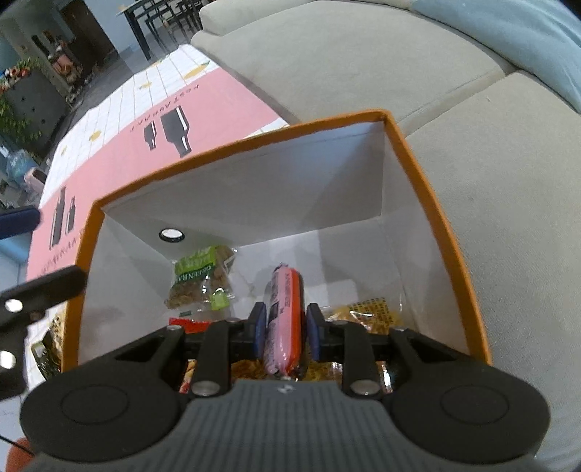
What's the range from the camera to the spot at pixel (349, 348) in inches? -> Approx. 3.0 in.
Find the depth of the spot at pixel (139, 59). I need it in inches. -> Approx. 94.9 in.
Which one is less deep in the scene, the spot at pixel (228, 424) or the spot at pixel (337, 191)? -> The spot at pixel (228, 424).
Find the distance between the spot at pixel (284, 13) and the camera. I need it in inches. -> Approx. 22.5 in.
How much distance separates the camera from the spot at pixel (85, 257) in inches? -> Approx. 5.8 in.
